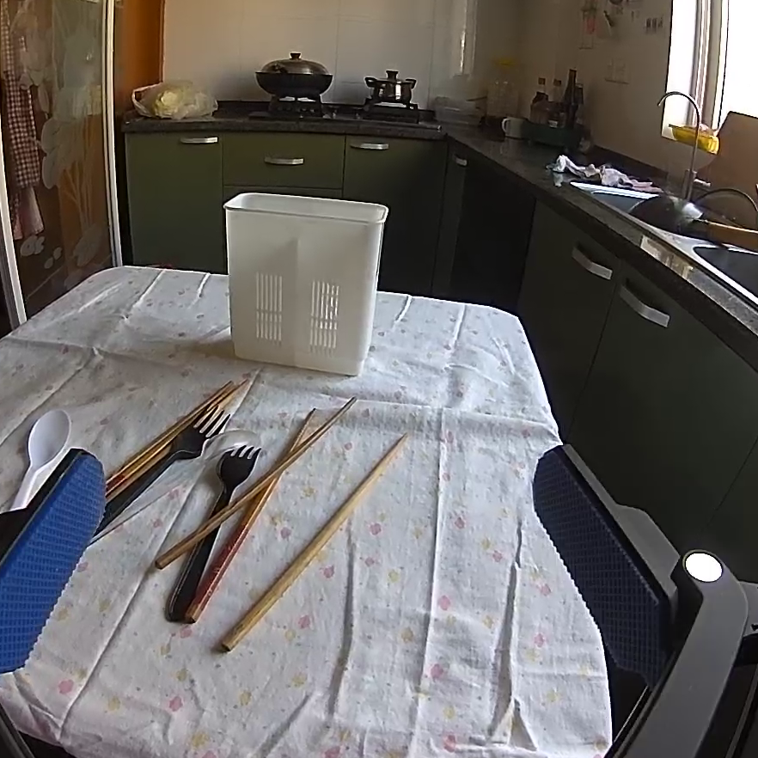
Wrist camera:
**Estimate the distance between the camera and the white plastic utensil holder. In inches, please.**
roughly 18.8 inches

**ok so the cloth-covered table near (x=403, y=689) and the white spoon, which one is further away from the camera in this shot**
the white spoon

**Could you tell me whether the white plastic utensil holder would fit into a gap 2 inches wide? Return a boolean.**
false

